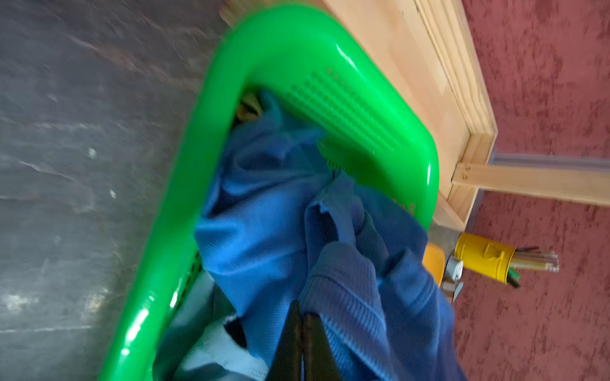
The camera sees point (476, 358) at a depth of 62.2 cm.
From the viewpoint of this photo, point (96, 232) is 15.7 cm away.
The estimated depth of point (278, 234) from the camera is 14.6 cm.
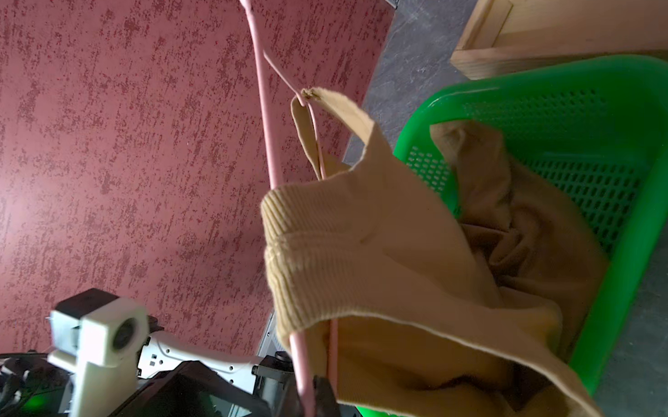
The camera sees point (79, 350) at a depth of 16.5 cm.
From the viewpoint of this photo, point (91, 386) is 17.4 cm away.
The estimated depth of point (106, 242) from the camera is 59.6 cm.
